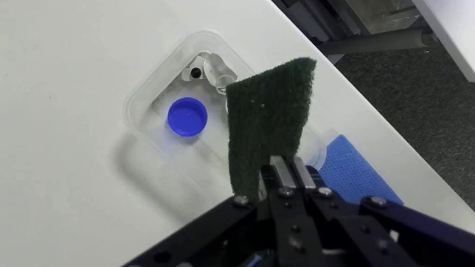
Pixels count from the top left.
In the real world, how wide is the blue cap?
3.8 centimetres
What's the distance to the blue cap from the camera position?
33.4 centimetres
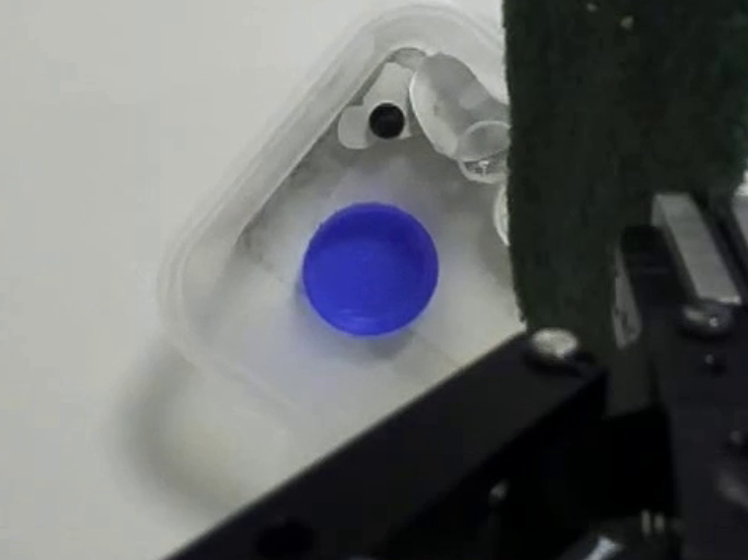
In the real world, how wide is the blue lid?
3.8 centimetres
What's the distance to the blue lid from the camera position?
33.4 centimetres
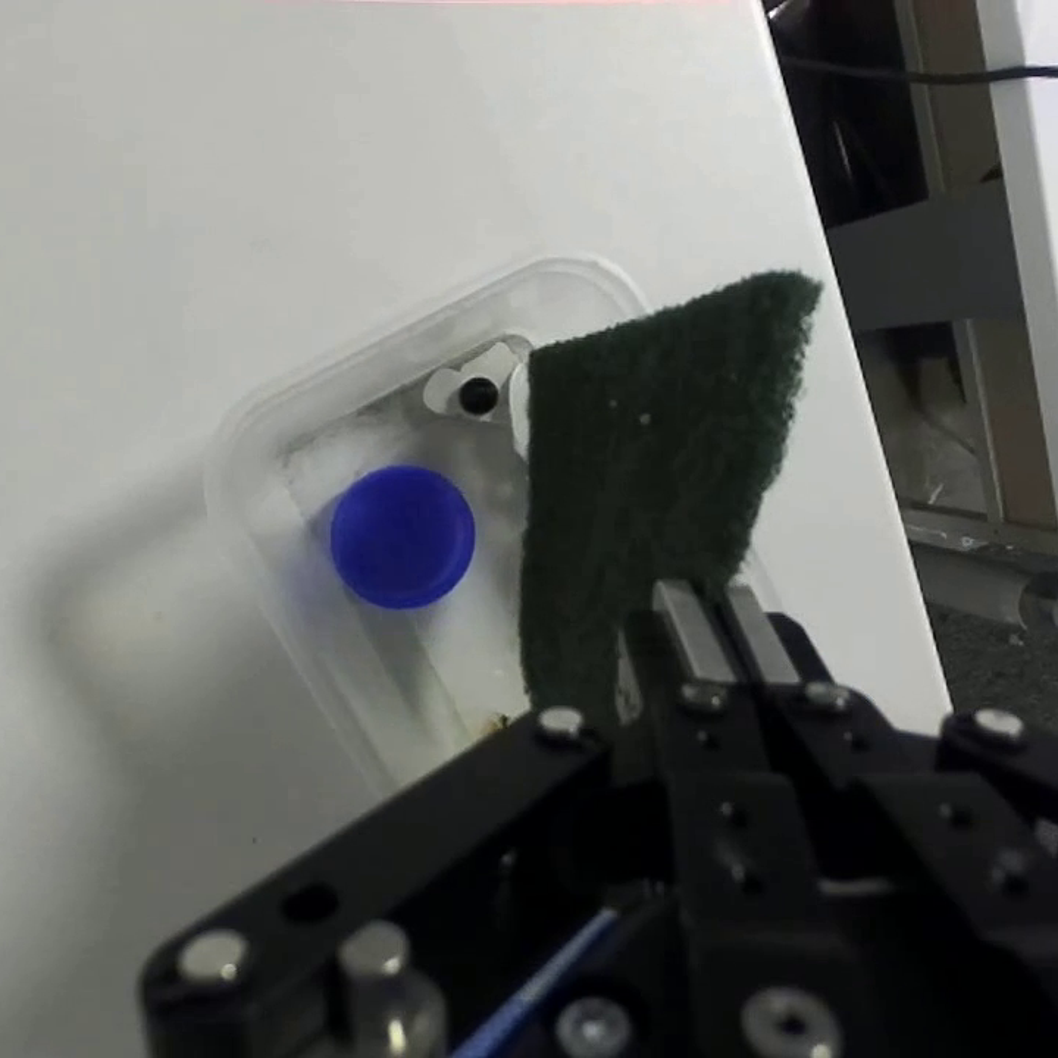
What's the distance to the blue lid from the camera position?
28.7 centimetres
